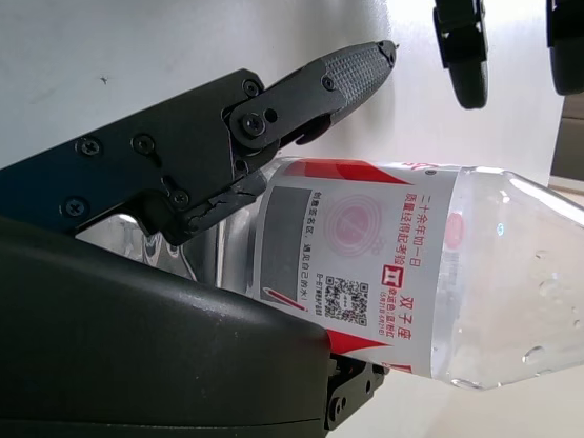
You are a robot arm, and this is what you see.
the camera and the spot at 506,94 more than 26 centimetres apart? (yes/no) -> yes
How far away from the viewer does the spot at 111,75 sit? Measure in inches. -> 5.6 inches
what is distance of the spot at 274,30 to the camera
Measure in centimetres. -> 18.4 centimetres
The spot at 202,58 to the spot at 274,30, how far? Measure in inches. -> 1.6 inches
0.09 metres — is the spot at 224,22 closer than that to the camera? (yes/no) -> no
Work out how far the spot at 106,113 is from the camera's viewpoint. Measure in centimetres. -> 14.3 centimetres
